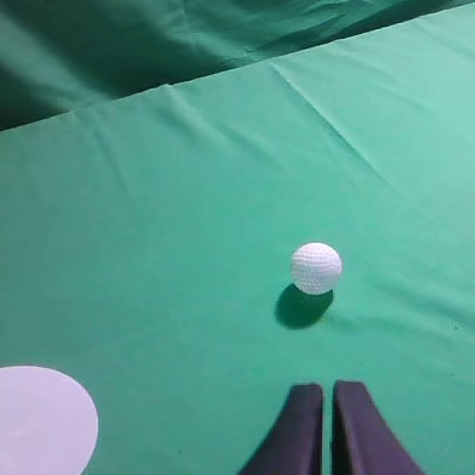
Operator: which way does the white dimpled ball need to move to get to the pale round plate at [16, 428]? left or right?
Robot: left
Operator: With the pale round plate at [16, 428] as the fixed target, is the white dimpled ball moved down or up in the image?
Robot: down
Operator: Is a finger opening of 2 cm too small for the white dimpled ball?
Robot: yes
